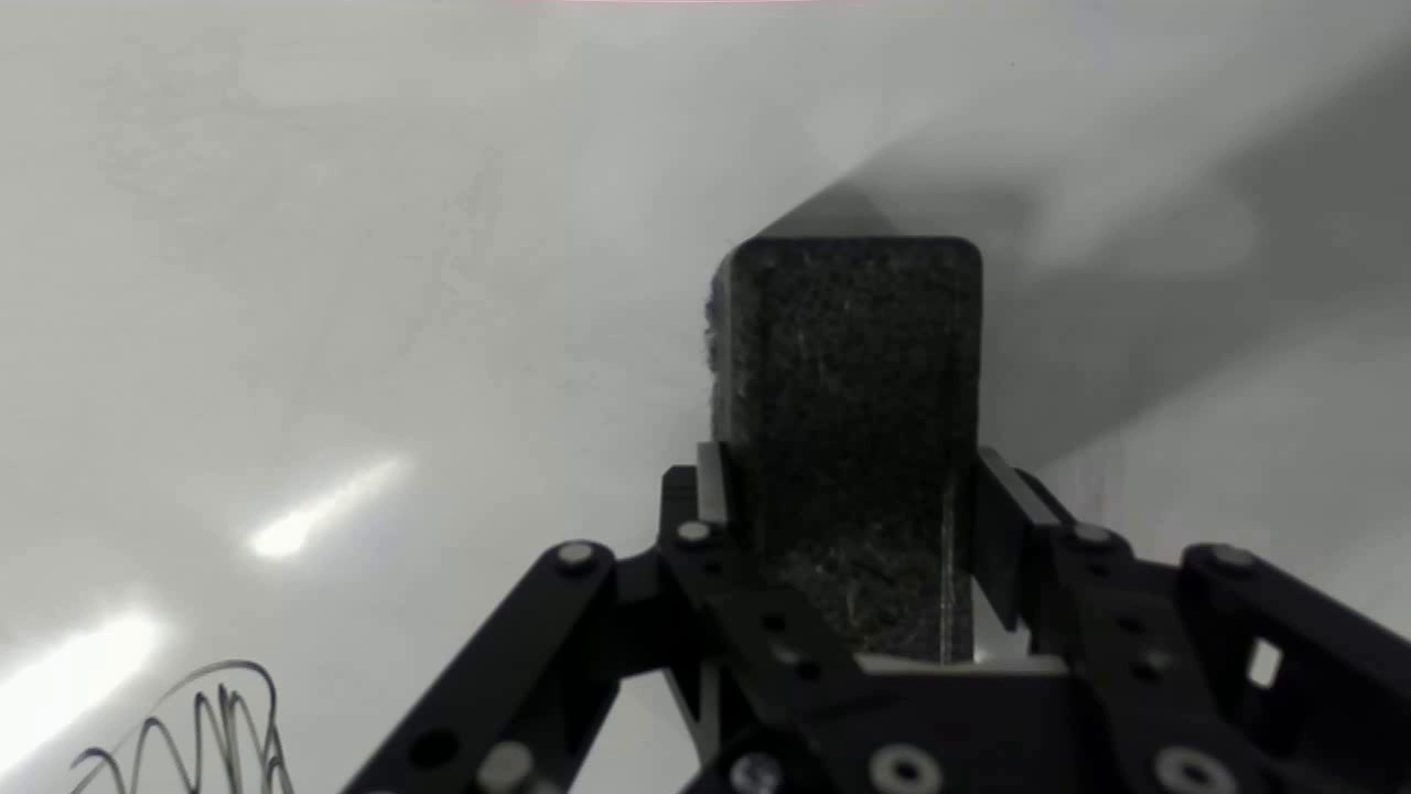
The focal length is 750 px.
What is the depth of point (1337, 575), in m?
0.186
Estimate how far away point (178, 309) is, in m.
0.165
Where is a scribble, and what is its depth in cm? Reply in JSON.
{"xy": [226, 728], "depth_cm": 17.9}
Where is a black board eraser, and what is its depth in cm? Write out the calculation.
Location: (854, 353)
Edge pixels: (725, 449), (975, 449)
Span in the image = 975 − 725 = 250 px
Actual span ≈ 4.9 cm
Depth = focal length × actual span / span in the image = 750 × 4.9 / 250 = 14.7 cm
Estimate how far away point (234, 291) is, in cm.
16.6
